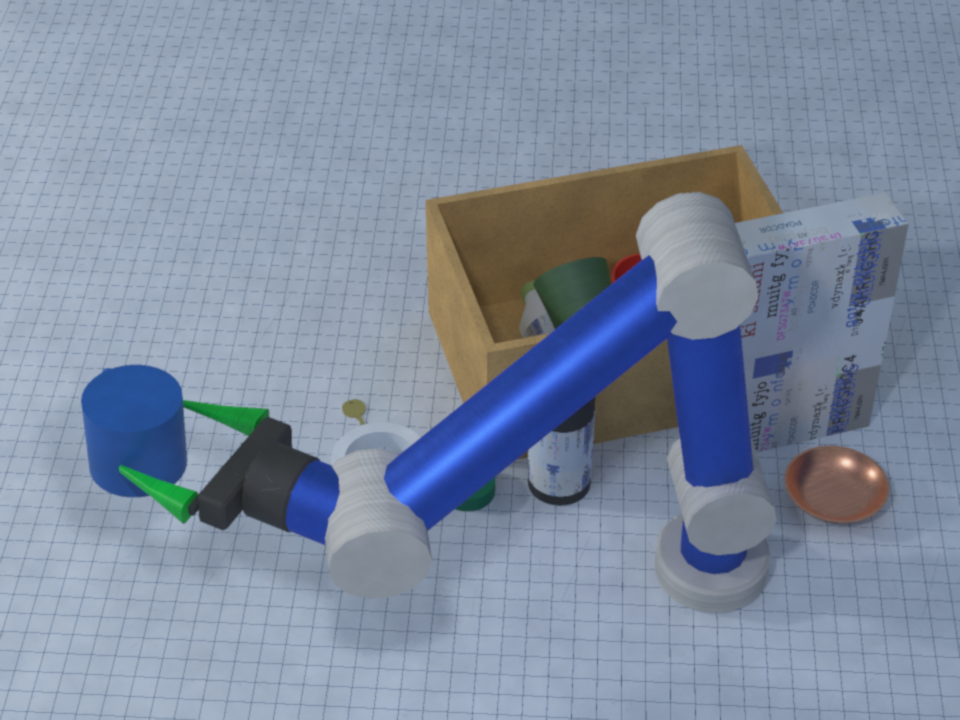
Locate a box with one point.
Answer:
(818, 316)

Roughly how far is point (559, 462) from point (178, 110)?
0.865 m

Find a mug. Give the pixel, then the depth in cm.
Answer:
(134, 427), 170.1 cm

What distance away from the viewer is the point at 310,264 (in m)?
2.349

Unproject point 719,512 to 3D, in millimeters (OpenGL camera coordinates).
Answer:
(231, -147, -1859)

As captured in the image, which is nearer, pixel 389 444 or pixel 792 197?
pixel 389 444

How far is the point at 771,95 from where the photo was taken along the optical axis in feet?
8.527

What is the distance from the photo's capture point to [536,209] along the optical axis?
2209 millimetres

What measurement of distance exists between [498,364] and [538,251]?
0.941ft

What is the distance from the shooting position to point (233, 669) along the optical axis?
1.905m

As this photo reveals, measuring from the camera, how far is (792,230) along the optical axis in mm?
1937

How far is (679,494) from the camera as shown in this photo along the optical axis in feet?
6.223

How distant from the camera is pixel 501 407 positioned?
165.8 centimetres

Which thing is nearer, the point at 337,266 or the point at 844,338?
the point at 844,338

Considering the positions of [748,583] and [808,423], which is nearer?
[748,583]

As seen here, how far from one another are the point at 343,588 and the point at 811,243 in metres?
0.606

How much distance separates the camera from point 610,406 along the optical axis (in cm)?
209.4

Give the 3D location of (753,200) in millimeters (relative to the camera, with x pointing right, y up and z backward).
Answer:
(313, 183, -2206)

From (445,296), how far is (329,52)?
0.650 metres
